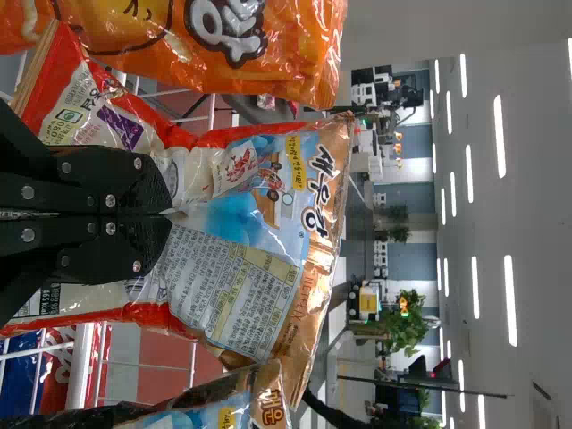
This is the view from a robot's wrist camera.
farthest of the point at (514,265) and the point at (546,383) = point at (514,265)
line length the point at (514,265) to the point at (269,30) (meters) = 5.15
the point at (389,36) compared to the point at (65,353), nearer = point at (65,353)
